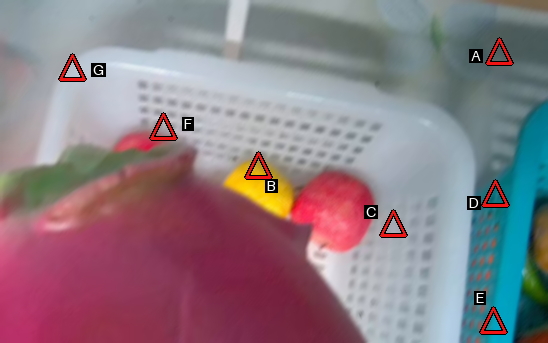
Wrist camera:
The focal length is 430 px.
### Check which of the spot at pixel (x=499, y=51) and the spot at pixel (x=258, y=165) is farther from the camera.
The spot at pixel (x=499, y=51).

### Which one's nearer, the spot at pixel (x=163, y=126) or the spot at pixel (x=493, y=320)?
The spot at pixel (x=493, y=320).

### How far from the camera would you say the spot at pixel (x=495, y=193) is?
Approx. 14.0 inches.

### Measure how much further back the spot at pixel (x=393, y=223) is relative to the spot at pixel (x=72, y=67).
Approx. 3.0 inches.

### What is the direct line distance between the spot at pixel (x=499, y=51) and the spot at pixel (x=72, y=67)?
Approx. 14.5 inches.

